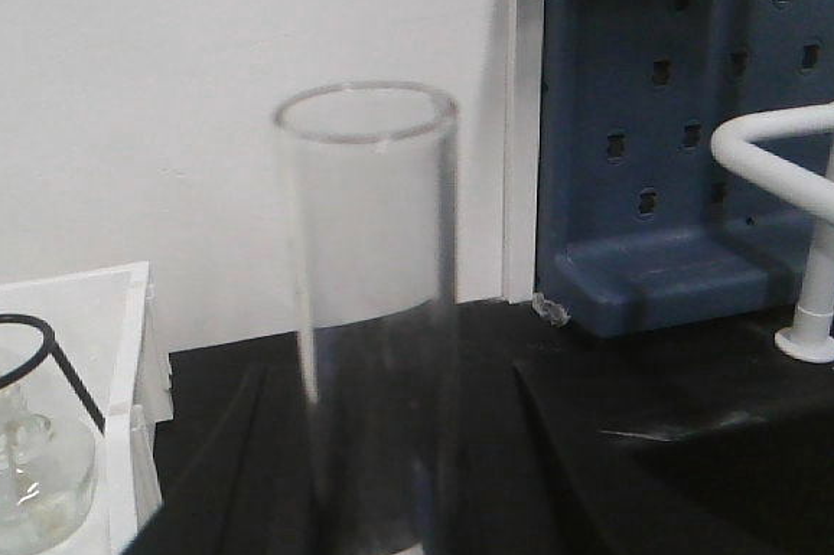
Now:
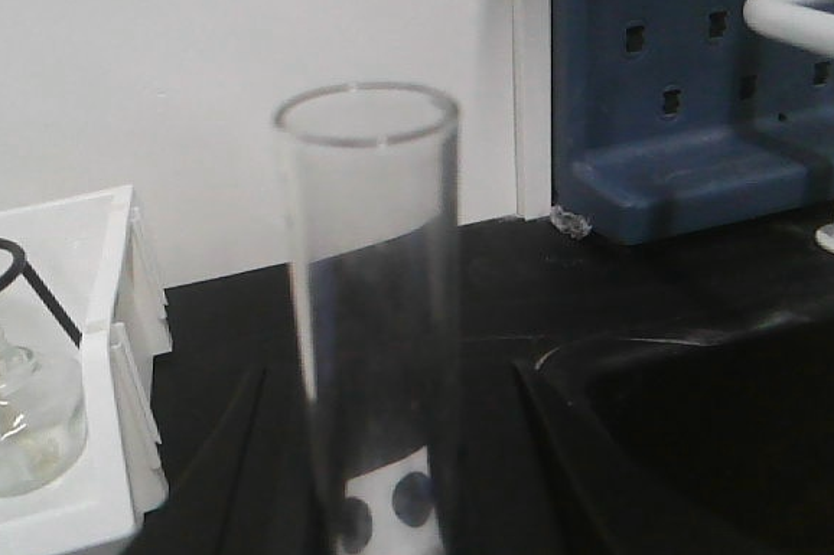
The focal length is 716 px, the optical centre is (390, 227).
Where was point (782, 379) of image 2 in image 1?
[739, 475]
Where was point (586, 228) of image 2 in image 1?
[565, 317]
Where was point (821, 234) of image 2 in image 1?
[780, 336]
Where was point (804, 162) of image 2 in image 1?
[766, 267]
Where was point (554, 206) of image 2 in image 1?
[537, 293]
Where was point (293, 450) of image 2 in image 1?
on the gripper
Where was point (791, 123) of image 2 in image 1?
[758, 226]
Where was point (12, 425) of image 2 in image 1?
[26, 492]
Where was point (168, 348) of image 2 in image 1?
[169, 415]
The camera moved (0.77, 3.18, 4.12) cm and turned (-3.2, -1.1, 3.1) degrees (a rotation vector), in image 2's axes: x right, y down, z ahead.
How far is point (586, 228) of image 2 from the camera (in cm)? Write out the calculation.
Match in image 1: (565, 317)
Lens distortion: small
Without the rotation = (565, 317) rotated by (3.2, 1.1, -3.1) degrees = (582, 267)
Disparity in y = 267 − 228 = 39 px
Pixels from centre = 267 − 227 = 40 px
Depth = (focal length × move down − pixels from centre × move ahead) ÷ disparity = (716 × 3.18 − 40 × 4.12) ÷ 39 = (2276.88 − 164.8) ÷ 39 = 2112.08 ÷ 39 = 54.2 cm
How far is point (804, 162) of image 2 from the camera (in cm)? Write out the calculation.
Match in image 1: (766, 267)
Lens distortion: small
Without the rotation = (766, 267) rotated by (3.2, 1.1, -3.1) degrees = (784, 206)
Disparity in y = 206 − 162 = 44 px
Pixels from centre = 206 − 227 = -21 px
Depth = (focal length × move down − pixels from centre × move ahead) ÷ disparity = (716 × 3.18 − (-21) × 4.12) ÷ 44 = (2276.88 − (-86.52)) ÷ 44 = 2363.4 ÷ 44 = 53.7 cm
